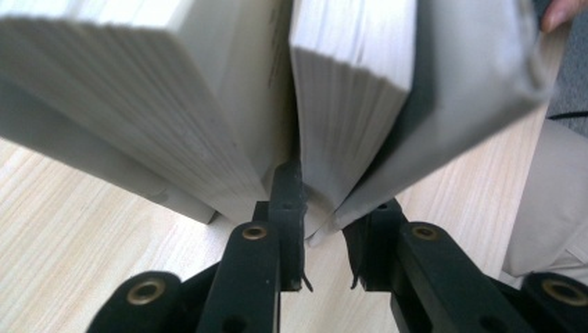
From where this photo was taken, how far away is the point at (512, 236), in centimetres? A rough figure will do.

32 centimetres

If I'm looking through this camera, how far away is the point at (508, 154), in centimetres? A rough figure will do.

25 centimetres

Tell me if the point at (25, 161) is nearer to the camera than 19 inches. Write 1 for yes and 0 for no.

1

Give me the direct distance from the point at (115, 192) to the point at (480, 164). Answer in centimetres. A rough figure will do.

29 centimetres

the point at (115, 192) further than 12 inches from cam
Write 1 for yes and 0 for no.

0

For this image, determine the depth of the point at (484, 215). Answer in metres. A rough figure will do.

0.23 metres

